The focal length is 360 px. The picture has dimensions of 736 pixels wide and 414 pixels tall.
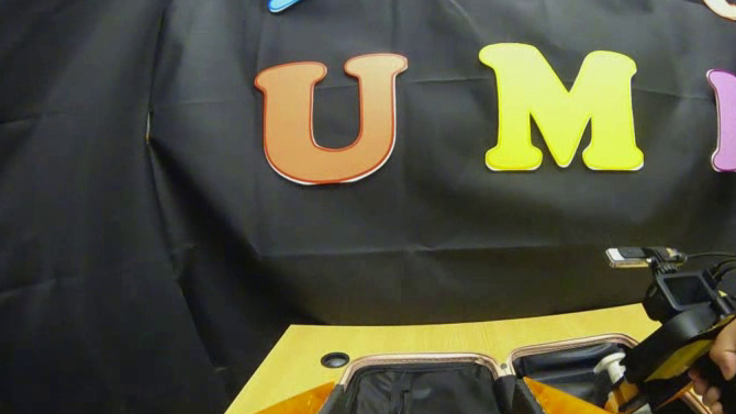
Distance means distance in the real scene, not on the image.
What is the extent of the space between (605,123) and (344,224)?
0.572 m

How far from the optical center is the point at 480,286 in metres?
0.645

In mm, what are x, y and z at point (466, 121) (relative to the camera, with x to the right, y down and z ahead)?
(180, -188, 631)

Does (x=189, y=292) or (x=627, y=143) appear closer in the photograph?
(x=627, y=143)

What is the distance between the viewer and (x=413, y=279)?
2.190 ft

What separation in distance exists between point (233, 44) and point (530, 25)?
644mm

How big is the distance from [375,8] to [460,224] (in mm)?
557

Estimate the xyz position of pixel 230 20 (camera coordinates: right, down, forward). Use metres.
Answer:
(-0.354, -0.513, 0.692)

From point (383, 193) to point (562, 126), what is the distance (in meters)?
0.379

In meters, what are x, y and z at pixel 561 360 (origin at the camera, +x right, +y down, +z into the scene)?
(0.278, 0.255, 0.411)

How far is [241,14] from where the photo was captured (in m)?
0.696

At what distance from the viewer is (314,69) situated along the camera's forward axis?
2.227 feet

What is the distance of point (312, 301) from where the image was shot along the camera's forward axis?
706 millimetres

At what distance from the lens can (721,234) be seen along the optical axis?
20.18 inches

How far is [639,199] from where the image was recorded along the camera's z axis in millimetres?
560

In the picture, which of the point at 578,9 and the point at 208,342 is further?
the point at 208,342

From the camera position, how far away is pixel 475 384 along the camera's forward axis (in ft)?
1.313

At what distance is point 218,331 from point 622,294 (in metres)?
0.930

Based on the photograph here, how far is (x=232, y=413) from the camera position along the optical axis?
421 mm

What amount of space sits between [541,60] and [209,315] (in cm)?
94.9
